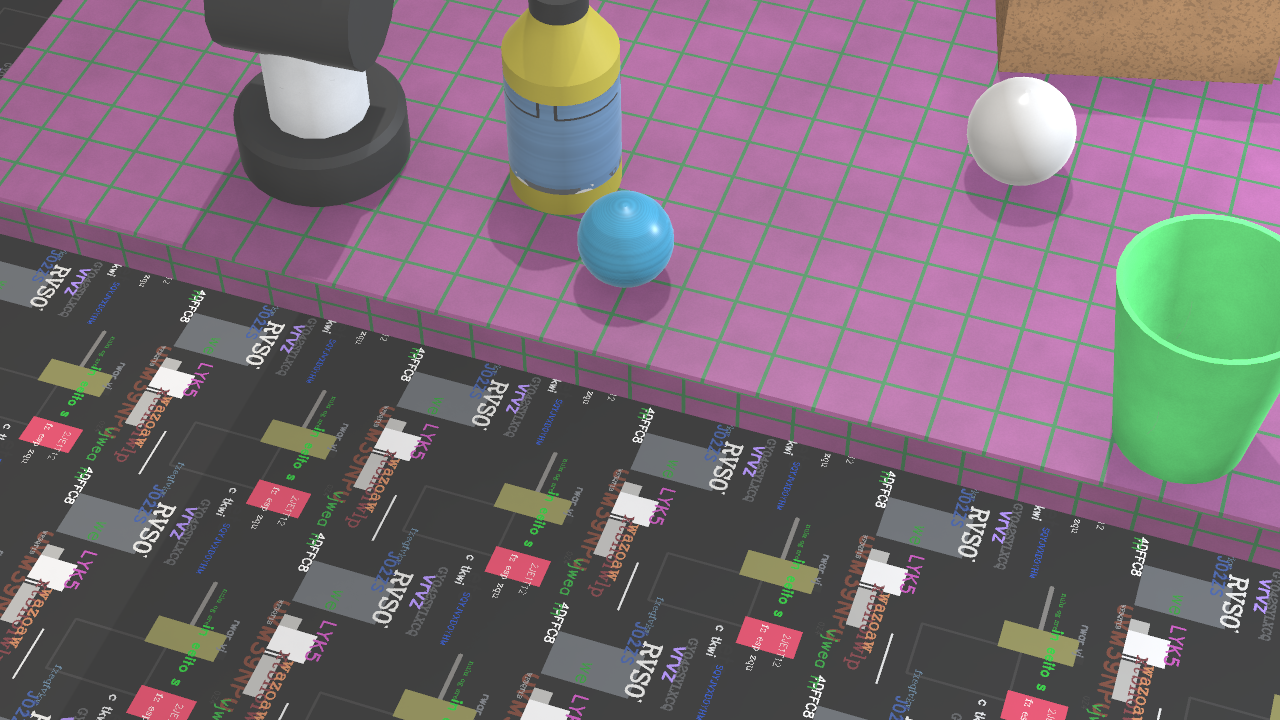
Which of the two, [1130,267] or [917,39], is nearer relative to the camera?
[1130,267]

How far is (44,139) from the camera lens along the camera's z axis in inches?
48.03

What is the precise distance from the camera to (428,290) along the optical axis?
1.146m

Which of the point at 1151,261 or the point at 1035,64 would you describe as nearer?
the point at 1151,261

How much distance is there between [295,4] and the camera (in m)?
1.094

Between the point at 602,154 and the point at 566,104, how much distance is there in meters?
0.046

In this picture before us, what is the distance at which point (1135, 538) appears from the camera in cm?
182.1

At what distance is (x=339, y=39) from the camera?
1.097 metres

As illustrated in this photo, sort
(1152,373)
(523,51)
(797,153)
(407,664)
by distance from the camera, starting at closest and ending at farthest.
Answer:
(1152,373), (523,51), (797,153), (407,664)

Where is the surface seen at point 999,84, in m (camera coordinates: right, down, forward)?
(0.187, -0.144, 1.170)

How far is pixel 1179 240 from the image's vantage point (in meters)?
1.040

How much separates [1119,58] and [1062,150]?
0.346 feet

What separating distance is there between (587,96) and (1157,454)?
32.8 cm

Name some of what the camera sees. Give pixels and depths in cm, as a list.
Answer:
- ball (625, 239): 111.0 cm

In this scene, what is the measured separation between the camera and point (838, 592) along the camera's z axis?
178.8 centimetres

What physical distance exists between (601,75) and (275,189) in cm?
19.0

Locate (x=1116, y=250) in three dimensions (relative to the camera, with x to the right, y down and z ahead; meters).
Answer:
(0.246, -0.057, 1.162)

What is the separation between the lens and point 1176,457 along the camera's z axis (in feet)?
3.428
